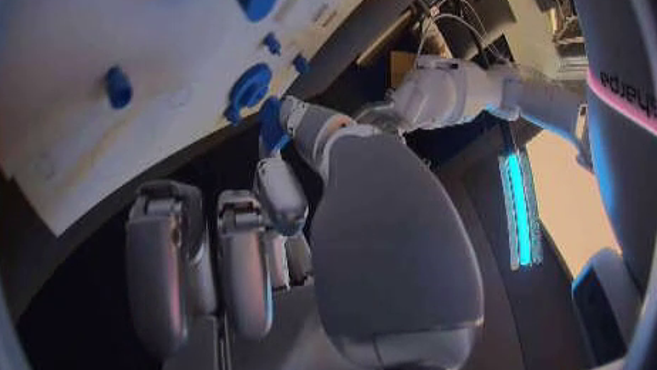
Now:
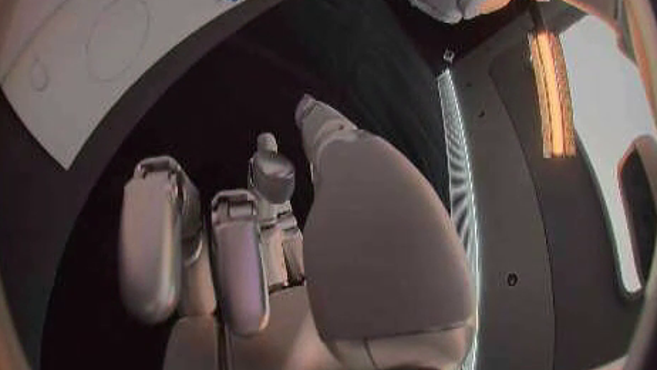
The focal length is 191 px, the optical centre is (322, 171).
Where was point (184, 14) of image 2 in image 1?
[187, 131]
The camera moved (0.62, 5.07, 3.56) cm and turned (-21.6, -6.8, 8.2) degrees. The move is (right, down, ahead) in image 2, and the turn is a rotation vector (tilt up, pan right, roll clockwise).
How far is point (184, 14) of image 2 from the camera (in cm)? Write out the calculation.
Match in image 1: (187, 131)
Lens distortion: too large to triangulate
Depth ~ 15.1 cm
